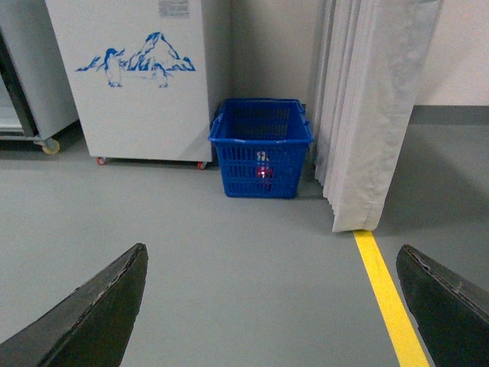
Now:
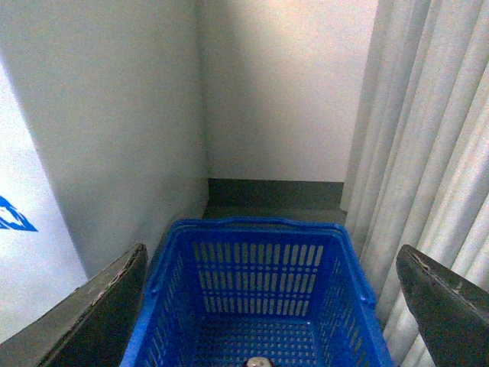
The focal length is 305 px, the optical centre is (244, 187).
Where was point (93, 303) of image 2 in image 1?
on the gripper
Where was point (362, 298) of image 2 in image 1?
moved
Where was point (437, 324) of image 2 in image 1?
on the gripper
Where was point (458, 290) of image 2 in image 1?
on the gripper
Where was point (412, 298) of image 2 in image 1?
on the gripper
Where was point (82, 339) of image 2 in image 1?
on the gripper
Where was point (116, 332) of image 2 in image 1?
on the gripper
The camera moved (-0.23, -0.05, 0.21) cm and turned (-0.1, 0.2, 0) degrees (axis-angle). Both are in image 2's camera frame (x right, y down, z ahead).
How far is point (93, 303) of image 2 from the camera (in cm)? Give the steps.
Same point in image 1: it moves with the camera, so can't triangulate
Depth by eye ≈ 7.1 cm
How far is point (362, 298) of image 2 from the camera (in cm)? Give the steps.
Same point in image 1: it moved, so can't triangulate
Depth by eye ≈ 42.2 cm
